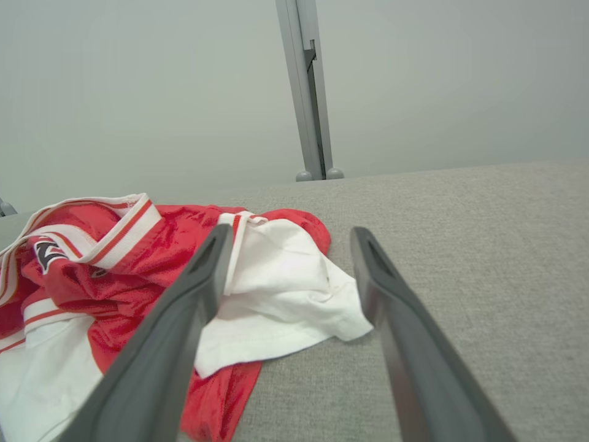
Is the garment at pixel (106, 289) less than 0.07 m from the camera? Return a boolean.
false
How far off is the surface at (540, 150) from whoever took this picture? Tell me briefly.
The surface at (540, 150) sits about 0.574 m away.
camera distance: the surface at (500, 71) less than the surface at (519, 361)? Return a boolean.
false
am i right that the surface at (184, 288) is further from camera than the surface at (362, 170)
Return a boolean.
false
